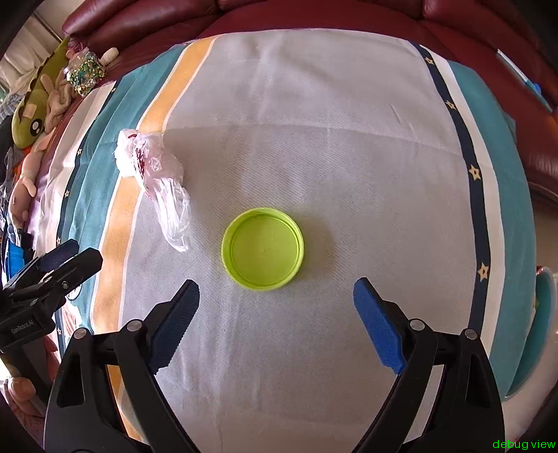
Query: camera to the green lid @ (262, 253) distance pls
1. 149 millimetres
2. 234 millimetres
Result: 1
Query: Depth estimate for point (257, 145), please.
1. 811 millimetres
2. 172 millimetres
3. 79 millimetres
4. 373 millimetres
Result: 2
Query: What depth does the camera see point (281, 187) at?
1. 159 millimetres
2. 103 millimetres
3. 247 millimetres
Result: 1
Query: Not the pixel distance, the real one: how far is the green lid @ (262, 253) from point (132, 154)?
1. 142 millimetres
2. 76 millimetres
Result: 1
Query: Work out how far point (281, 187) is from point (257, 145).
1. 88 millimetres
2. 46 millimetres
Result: 2
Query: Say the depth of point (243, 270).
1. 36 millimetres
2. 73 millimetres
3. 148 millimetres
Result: 3
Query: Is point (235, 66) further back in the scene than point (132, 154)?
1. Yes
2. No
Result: 1
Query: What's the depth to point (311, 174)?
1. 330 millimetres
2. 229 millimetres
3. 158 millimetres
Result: 3
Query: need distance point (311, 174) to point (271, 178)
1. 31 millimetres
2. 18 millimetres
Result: 1
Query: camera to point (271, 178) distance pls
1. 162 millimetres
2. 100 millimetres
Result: 1
